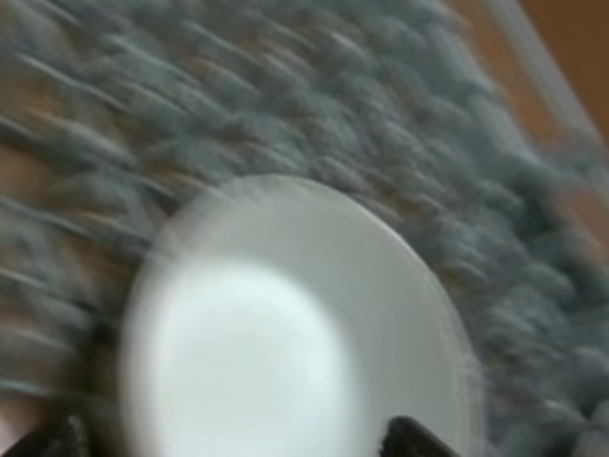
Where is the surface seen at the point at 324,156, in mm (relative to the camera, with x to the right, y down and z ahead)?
(11, -43, 386)

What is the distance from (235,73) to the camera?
1.193 feet

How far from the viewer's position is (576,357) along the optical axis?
0.435 metres

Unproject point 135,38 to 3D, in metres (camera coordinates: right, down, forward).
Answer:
(-0.091, -0.102, 0.332)

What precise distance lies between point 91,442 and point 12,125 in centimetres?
14.7

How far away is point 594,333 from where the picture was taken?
1.457 feet

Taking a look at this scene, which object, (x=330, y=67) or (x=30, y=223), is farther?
(x=330, y=67)

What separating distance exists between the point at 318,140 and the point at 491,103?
134mm

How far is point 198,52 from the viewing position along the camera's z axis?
1.160ft

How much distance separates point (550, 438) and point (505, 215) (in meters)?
0.145

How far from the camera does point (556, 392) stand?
424mm

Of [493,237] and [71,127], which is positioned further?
[493,237]

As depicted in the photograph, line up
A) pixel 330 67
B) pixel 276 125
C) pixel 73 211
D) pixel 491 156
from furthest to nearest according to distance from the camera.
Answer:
pixel 491 156, pixel 330 67, pixel 276 125, pixel 73 211

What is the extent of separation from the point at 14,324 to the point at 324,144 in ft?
0.684

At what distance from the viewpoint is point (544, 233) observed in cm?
46.0

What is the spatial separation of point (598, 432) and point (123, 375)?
0.297 meters

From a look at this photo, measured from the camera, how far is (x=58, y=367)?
0.263 metres

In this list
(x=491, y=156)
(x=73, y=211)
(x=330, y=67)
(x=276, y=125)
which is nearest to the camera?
(x=73, y=211)

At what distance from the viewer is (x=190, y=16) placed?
1.171 feet

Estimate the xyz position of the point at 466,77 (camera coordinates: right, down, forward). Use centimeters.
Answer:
(10.8, -10.3, 44.7)

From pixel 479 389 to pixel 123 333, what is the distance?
0.226 m

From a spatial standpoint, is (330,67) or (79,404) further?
(330,67)

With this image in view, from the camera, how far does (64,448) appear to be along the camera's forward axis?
0.083 meters
